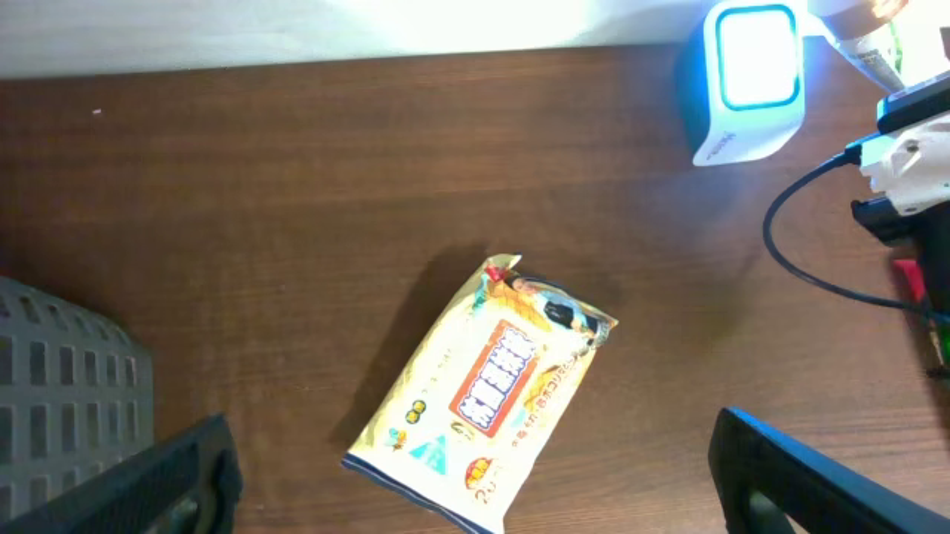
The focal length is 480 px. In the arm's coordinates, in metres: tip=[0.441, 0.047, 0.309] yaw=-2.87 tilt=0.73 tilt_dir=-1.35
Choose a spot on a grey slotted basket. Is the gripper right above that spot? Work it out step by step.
Grey slotted basket: pixel (74, 364)
Spot straight below the gripper: (458, 411)
Gap right in the picture: about -0.246 m
Gap up in the picture: about 0.028 m
Picture right, in the arm's axes = (cos(yaw), sin(yaw)) = (cos(-2.87), sin(-2.87)) = (-0.963, -0.268)
Picture up, in the arm's axes = (-sin(yaw), cos(yaw)) = (0.268, -0.963)
Move = gap right * picture right + gap up * picture up = -0.246 * (-0.963, -0.268) + 0.028 * (0.268, -0.963) = (0.244, 0.039) m
Goal = tip + move = (0.441, 0.047) + (0.244, 0.039) = (0.685, 0.086) m
Length of the move = sqrt(0.244^2 + 0.039^2) = 0.247 m
Lined up (within 0.02 m)? 0.247 >= 0.02, so no
